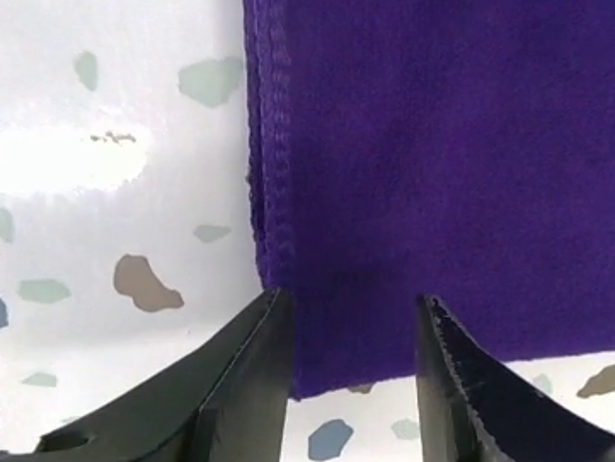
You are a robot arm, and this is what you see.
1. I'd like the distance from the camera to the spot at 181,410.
about 8.7 cm
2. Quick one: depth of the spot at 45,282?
about 17.3 cm
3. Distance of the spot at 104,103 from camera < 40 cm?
yes
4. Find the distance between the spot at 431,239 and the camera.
about 17.5 cm
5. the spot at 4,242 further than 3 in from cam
yes
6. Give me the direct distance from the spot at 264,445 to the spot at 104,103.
about 8.7 cm
